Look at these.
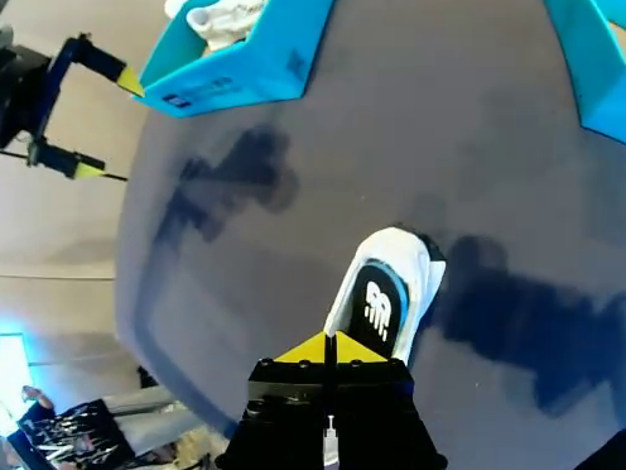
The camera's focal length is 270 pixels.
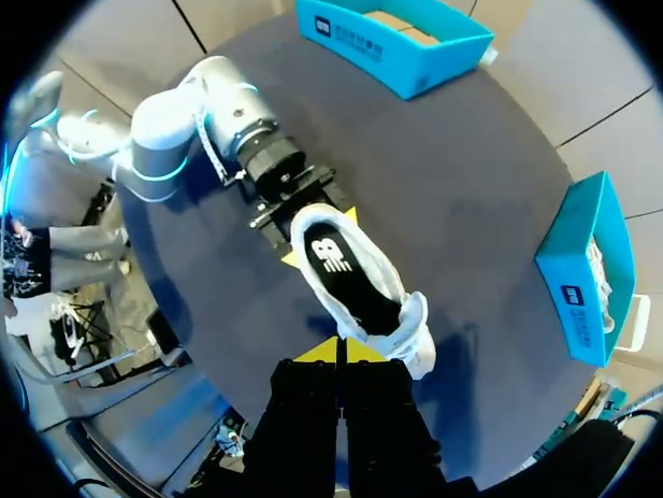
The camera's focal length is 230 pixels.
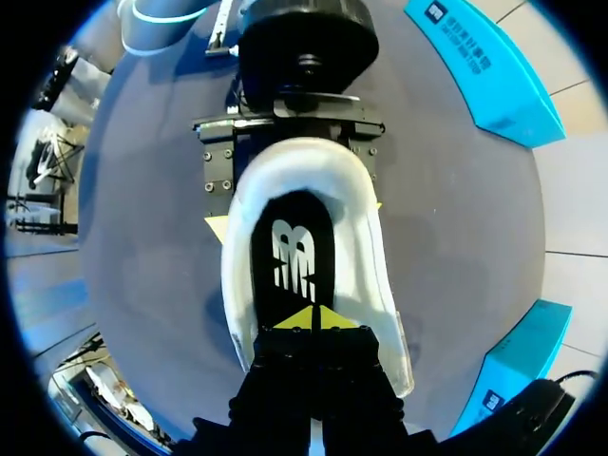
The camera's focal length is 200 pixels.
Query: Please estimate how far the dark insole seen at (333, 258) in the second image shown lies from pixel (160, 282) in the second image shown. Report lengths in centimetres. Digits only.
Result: 35.6
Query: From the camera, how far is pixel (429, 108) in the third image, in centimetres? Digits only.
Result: 19.7
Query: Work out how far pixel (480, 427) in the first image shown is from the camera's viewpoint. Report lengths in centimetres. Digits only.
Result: 21.9
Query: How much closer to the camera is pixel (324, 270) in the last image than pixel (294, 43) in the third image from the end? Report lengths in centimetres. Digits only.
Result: 17.8
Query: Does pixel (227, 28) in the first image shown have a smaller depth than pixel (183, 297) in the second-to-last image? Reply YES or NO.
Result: NO
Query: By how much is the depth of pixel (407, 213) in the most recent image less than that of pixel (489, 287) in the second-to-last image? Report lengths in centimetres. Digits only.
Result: 13.3
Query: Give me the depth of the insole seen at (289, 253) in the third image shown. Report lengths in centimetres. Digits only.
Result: 13.2
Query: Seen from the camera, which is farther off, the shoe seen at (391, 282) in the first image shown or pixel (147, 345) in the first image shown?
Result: pixel (147, 345) in the first image shown
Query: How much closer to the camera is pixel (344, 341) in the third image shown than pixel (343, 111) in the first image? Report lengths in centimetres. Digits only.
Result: 26.0
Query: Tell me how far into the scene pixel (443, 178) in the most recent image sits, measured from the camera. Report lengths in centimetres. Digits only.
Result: 19.8
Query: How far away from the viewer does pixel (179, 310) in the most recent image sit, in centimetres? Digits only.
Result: 15.9
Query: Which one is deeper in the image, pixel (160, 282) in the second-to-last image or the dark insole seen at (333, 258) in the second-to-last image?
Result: pixel (160, 282) in the second-to-last image
